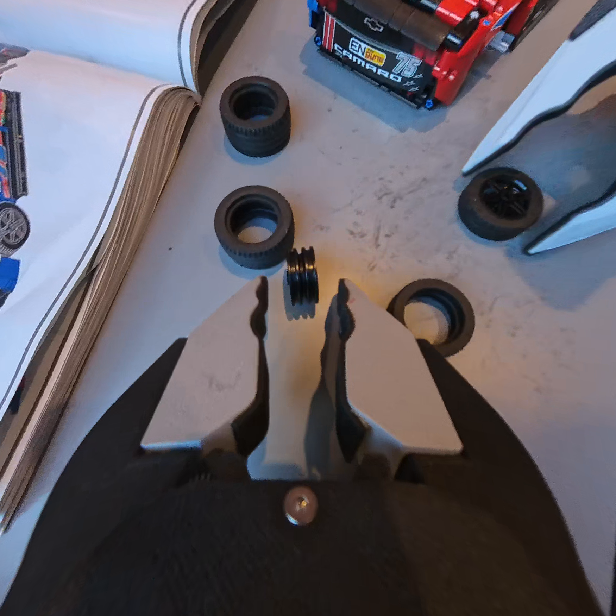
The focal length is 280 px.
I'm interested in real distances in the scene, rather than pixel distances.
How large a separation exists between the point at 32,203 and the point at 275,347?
6.05 inches

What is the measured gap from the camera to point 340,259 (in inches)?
6.73

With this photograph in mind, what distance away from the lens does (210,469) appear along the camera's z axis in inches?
2.53

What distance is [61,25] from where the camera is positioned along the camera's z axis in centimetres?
17.8

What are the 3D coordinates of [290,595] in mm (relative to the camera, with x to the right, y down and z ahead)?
(-3, 41, 41)

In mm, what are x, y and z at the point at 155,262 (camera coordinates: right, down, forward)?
(-92, -28, 168)

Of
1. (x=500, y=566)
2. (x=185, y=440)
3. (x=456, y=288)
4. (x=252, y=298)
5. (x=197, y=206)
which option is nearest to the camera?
(x=500, y=566)

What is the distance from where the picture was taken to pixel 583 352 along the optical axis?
15.8cm

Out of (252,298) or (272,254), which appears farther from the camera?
(272,254)

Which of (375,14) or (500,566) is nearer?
(500,566)

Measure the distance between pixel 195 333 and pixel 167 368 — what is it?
0.016 metres

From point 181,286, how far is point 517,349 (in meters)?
0.193

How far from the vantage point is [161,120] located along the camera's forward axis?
16.4 cm

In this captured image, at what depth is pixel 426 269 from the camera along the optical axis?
0.557 ft

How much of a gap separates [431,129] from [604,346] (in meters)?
0.169

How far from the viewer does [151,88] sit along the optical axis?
0.524ft

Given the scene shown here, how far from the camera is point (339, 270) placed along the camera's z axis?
16.9cm

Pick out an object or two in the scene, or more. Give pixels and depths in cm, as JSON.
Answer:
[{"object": "open instruction book", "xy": [57, 152], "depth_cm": 15.4}]
